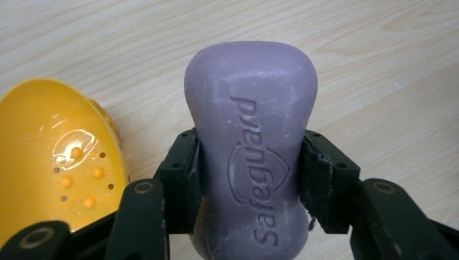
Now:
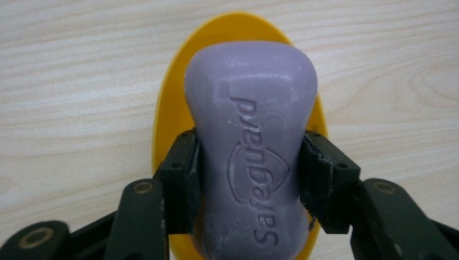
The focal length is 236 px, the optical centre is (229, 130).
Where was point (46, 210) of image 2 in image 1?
out of view
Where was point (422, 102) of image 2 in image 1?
hidden
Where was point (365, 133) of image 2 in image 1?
hidden
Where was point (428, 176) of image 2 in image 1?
hidden
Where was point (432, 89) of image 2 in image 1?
hidden
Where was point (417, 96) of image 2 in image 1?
hidden
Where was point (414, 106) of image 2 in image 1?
hidden
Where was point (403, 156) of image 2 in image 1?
hidden
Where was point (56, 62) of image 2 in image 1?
out of view
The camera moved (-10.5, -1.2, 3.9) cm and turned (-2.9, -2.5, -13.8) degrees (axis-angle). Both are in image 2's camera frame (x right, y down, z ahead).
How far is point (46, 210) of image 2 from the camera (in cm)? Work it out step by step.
In image 1: out of view, so can't triangulate
Estimated depth ≈ 13.9 cm
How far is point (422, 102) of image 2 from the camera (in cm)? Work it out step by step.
In image 1: hidden, so can't triangulate
Estimated depth ≈ 17.5 cm
